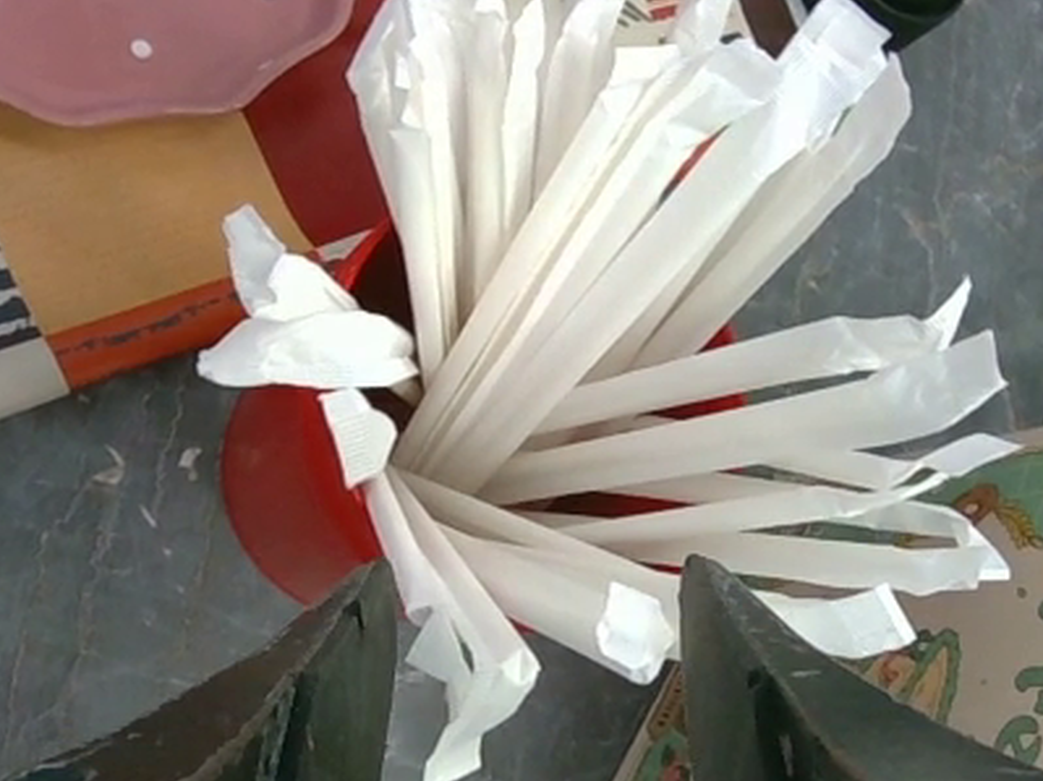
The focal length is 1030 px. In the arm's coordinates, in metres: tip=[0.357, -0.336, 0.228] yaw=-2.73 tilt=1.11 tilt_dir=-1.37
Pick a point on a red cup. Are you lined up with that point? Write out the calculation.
Red cup: pixel (320, 531)
Going straight down, the gripper lands at: (447, 597)
Gap right in the image ≈ -0.014 m
Gap up in the image ≈ 0.017 m
Image right, in the arm's axes = (cos(yaw), sin(yaw)) = (cos(-2.73), sin(-2.73)) = (-0.916, -0.400)
Image up, in the arm's axes = (-sin(yaw), cos(yaw)) = (0.400, -0.916)
Move = gap right * image right + gap up * image up = -0.014 * (-0.916, -0.400) + 0.017 * (0.400, -0.916) = (0.020, -0.010) m
New position = tip + move = (0.357, -0.336) + (0.020, -0.010) = (0.377, -0.346) m
Length of the move = sqrt(0.020^2 + (-0.010)^2) = 0.022 m
Lined up (within 0.02 m)? 0.022 >= 0.02, so no
